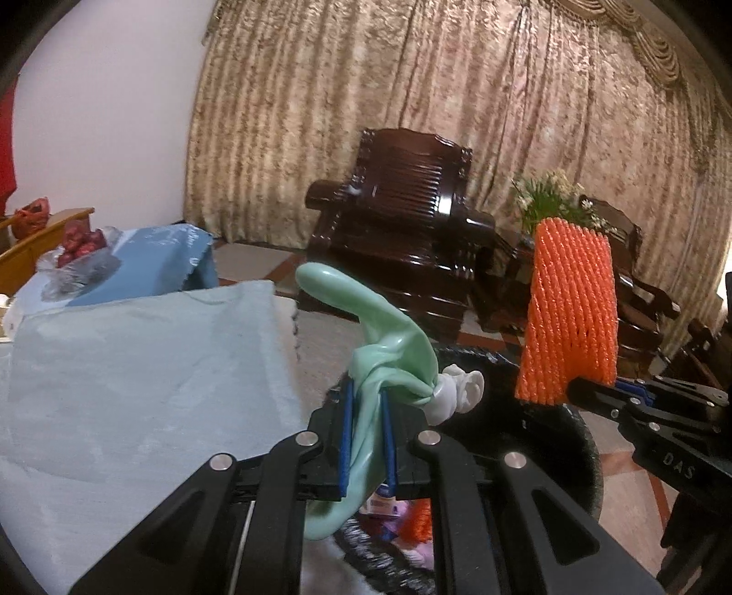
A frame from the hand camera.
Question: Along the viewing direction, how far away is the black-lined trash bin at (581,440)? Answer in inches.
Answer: 9.9 inches

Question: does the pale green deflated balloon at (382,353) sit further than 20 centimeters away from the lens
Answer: No

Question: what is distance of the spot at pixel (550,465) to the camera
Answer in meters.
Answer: 0.279 meters

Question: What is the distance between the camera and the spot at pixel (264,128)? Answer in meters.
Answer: 1.662 meters

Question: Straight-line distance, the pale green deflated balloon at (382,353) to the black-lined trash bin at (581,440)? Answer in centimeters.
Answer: 33.1 centimeters

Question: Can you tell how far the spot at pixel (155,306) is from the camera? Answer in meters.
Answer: 0.360 meters

